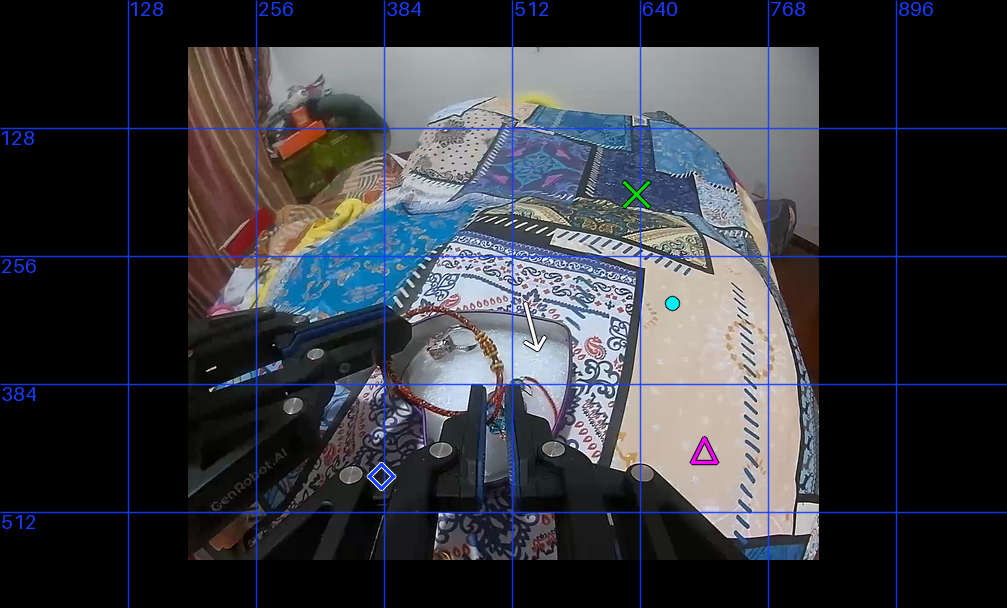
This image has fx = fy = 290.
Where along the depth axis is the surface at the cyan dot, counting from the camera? 7.9in.
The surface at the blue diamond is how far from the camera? 2.6in.
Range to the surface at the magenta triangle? 5.0in.
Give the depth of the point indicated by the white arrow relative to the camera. 6.1in.
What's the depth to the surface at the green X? 16.9in.
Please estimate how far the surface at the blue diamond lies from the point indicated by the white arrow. 4.2in.
